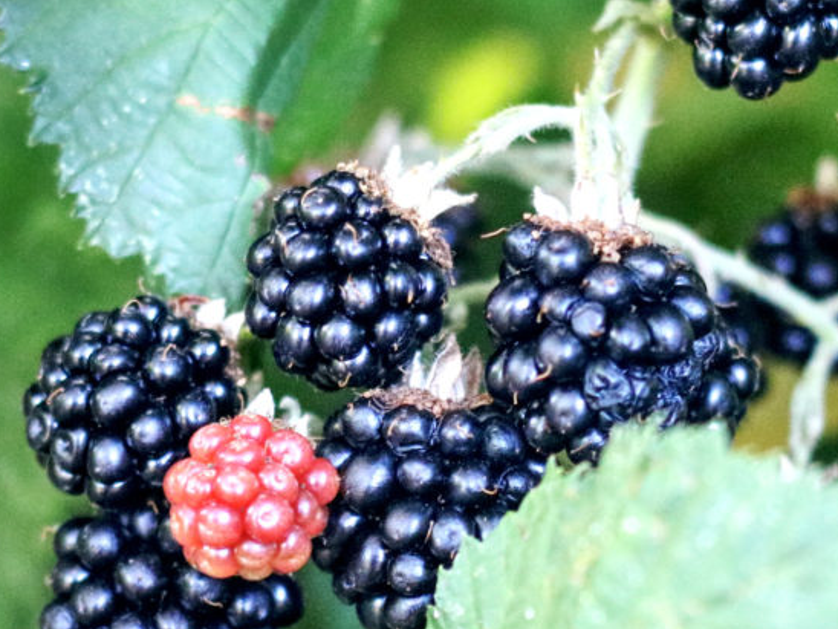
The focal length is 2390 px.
> distance from camera to the blackberry at (606, 338)? Roughly is fine. Answer in a sentence.
The distance between the lens and the blackberry at (606, 338) is 0.19 metres.
> Would you say the spot at (782, 493) sits under 0.1 metres away from the camera? (yes/no)
No
> The spot at (569, 401) — depth? Roughly is fine. Answer in a sentence.
The distance from the camera to the spot at (569, 401) is 0.19 metres.
> How far does the spot at (569, 332) lie from the point of view of this shot? Roughly is fine. Answer in a sentence.
From the viewpoint of this photo, the spot at (569, 332) is 0.19 metres away.
> Quick one: depth of the spot at (644, 294)? Roughly is fine. Answer in a sentence.
The spot at (644, 294) has a depth from the camera of 0.20 metres.
